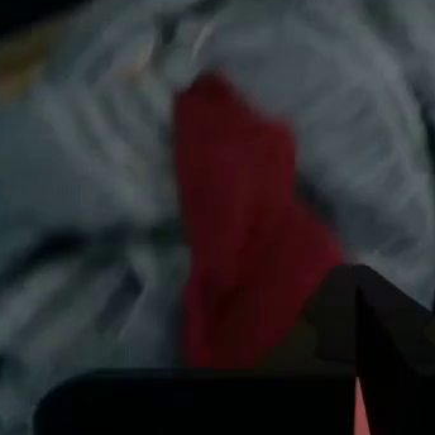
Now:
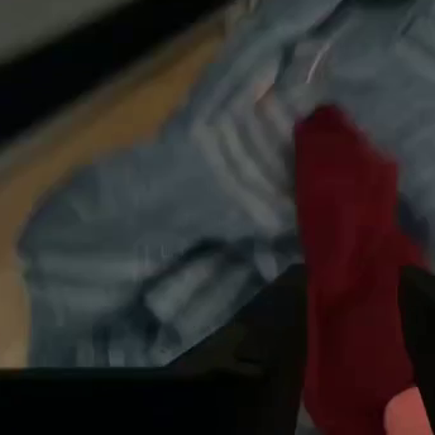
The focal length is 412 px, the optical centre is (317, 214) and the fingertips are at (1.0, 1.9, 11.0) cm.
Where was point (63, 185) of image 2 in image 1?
out of view
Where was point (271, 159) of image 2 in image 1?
[145, 138]
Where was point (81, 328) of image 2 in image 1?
out of view
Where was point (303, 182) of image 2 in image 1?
[185, 159]
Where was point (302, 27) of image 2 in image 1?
[183, 1]
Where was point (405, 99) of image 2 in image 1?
[300, 74]
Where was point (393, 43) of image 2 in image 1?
[284, 20]
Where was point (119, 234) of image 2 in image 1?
out of view
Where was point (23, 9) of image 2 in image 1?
out of view
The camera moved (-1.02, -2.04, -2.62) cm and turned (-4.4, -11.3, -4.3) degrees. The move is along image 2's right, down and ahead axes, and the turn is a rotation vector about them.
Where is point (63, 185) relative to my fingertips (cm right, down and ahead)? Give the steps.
In image 1: out of view, so can't triangulate
Depth ≈ 15.8 cm
Right of the camera ≈ -9.9 cm
Down from the camera ≈ -1.1 cm
From the fingertips = (right, down, depth) - fingertips = (-9.9, -1.1, 15.8) - (1.0, 1.9, 11.0) = (-10.9, -3.0, 4.8) cm
Between the fingers? no
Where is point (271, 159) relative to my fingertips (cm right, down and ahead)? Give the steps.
In image 1: (145, 138)
Lens distortion: small
Without the rotation = (145, 138) rotated by (4.4, 11.3, 4.3) degrees = (239, 101)
Disparity in y = 101 - 159 = -58 px
Pixels from centre = 101 - 214 = -113 px
Depth = (focal length · move down - pixels from centre · move ahead) / disparity = (412 · (-2.04) - (-113) · (-2.62)) / (-58) = (-840.48 - 296.06) / (-58) = -1136.54 / (-58) = 19.6 cm
Right of the camera = (x - centre x) · depth / focal length = (271 - 317) · 19.6 / 412 = -2.2 cm
Down from the camera = (y - centre y) · depth / focal length = (159 - 214) · 19.6 / 412 = -2.6 cm
From the fingertips = (right, down, depth) - fingertips = (-2.2, -2.6, 19.6) - (1.0, 1.9, 11.0) = (-3.2, -4.5, 8.6) cm
Between the fingers? no
